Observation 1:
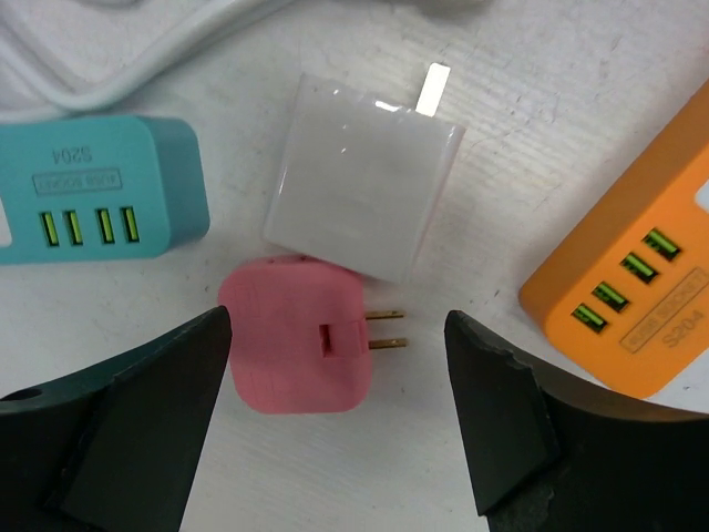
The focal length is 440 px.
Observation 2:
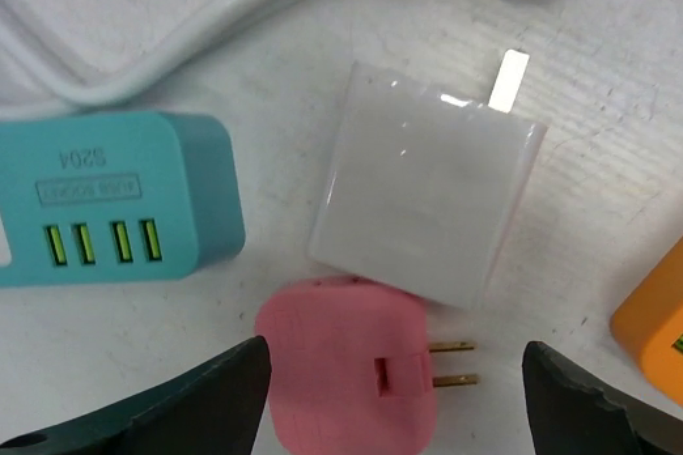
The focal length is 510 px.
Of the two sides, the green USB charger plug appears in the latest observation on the left.
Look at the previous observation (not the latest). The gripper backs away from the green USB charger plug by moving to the right.
